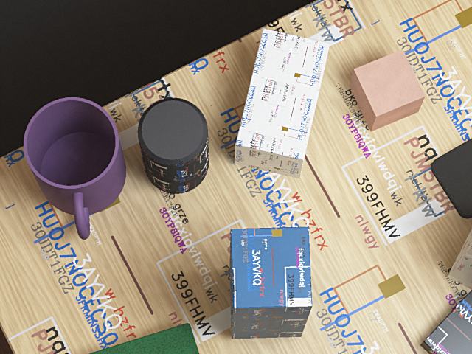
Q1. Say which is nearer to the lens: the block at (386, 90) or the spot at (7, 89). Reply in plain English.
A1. The block at (386, 90) is in front.

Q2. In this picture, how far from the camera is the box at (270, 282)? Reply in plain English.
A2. I'd say 1.27 metres.

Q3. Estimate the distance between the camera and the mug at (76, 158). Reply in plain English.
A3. The mug at (76, 158) sits about 1.48 metres away.

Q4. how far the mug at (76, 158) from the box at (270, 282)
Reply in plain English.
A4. I'd say 0.31 metres.

